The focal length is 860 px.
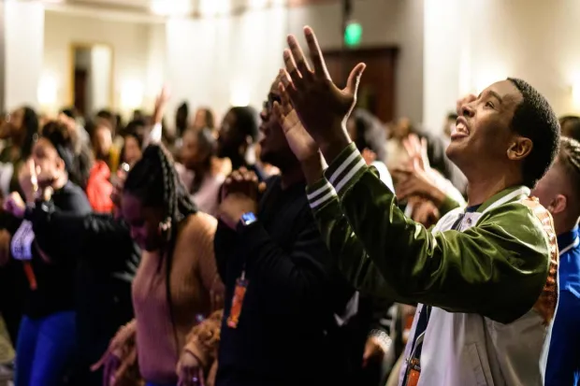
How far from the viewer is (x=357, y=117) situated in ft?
14.7

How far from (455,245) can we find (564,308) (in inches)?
33.0

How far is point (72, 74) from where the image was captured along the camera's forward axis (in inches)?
688

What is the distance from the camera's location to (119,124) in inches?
464

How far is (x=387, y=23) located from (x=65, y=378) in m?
9.12

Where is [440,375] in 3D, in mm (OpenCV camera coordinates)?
(321, 391, 1849)

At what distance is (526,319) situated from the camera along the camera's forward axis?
1.81 metres

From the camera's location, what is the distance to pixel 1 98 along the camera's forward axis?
534 inches

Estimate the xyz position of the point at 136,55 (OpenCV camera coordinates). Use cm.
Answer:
(-322, -288, 1809)

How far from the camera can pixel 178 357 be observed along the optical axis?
3.07m

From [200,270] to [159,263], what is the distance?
0.51ft

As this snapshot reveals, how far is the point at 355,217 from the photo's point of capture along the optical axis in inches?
64.8

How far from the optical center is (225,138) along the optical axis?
15.8 ft

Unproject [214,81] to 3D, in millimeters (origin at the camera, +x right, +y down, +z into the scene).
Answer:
(-1367, -2021, 15680)

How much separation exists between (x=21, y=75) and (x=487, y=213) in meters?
12.9

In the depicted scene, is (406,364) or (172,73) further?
(172,73)

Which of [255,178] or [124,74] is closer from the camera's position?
[255,178]

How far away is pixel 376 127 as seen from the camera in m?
4.52

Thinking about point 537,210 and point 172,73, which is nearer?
point 537,210

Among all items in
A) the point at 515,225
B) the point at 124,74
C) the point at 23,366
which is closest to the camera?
the point at 515,225

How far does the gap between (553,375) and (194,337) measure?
1.17 metres

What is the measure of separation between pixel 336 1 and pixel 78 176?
8309 mm

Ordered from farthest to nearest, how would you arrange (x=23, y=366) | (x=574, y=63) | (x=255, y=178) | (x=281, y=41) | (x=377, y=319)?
(x=281, y=41)
(x=574, y=63)
(x=23, y=366)
(x=377, y=319)
(x=255, y=178)
